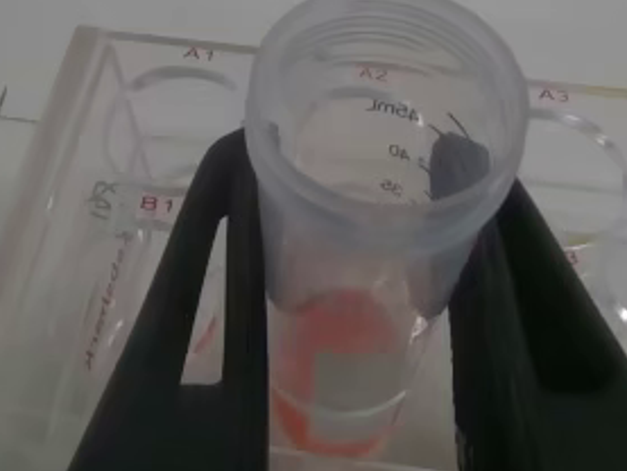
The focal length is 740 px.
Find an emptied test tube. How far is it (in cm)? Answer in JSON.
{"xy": [390, 91], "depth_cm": 11.6}
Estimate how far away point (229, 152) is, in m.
0.12
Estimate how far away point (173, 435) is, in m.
0.07
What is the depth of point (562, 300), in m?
0.09
